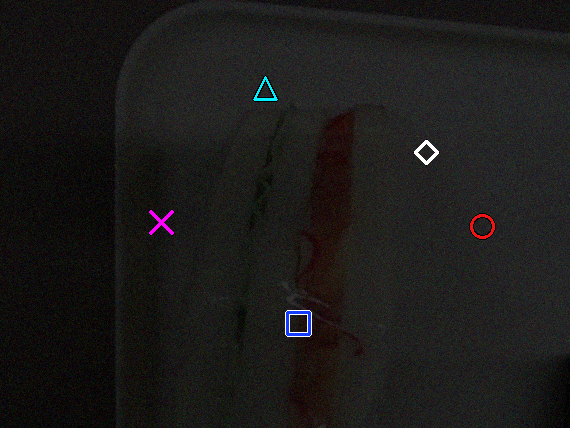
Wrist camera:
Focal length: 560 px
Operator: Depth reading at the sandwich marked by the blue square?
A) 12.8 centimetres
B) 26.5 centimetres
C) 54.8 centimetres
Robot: A) 12.8 centimetres
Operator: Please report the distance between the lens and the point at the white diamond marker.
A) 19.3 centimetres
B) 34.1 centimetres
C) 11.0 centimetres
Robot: A) 19.3 centimetres
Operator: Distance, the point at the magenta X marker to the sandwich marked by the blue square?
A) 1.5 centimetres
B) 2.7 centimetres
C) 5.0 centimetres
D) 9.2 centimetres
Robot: D) 9.2 centimetres
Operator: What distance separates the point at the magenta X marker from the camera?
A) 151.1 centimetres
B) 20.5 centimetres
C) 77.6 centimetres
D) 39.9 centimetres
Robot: B) 20.5 centimetres
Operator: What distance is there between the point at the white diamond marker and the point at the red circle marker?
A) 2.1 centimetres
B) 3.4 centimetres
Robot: B) 3.4 centimetres
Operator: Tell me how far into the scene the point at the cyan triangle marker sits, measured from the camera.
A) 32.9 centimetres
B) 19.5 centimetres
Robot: B) 19.5 centimetres
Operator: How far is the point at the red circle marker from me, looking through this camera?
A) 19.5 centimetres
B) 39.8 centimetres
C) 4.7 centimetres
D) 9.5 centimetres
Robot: A) 19.5 centimetres
